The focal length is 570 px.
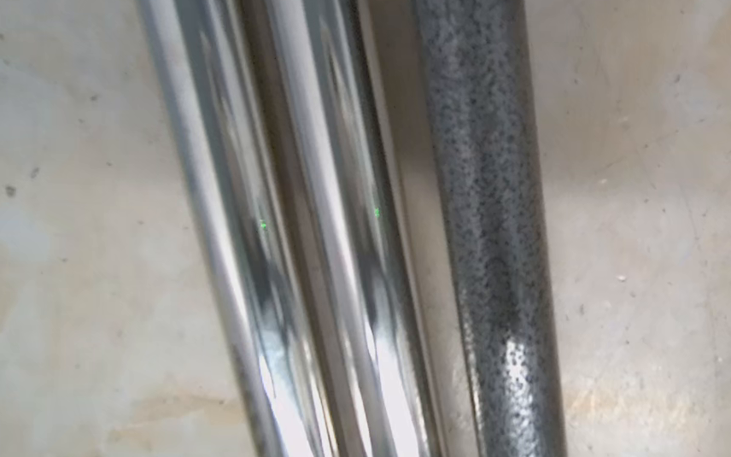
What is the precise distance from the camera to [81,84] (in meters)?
0.155

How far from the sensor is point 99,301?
6.74 inches

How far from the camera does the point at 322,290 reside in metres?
0.137

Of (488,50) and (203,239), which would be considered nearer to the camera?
(488,50)

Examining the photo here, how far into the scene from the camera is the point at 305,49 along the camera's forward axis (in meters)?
0.119

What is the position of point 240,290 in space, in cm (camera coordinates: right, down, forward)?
(-2.6, 1.2, 13.7)

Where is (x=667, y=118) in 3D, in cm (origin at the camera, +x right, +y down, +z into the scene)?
(7.8, -2.6, 13.3)

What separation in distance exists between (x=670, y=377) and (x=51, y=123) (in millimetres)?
174

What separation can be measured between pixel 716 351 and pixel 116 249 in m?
0.164

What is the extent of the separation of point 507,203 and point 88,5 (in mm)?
108

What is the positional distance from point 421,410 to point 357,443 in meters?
0.018

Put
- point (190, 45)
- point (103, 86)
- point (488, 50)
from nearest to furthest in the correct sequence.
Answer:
point (488, 50), point (190, 45), point (103, 86)

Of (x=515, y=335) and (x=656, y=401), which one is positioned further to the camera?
(x=656, y=401)

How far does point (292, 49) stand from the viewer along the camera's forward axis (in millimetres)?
120

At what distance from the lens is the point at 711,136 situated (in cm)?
13.3

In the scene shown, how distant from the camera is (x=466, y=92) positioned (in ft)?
0.342

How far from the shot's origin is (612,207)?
0.467 ft

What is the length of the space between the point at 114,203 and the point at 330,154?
6.7 cm

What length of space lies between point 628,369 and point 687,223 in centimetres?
4.3

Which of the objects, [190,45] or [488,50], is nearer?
[488,50]

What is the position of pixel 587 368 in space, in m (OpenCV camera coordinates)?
(0.064, 0.038, 0.156)

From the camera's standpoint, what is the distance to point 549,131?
13.9 centimetres

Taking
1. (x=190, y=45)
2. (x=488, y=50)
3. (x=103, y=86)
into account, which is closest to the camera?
(x=488, y=50)
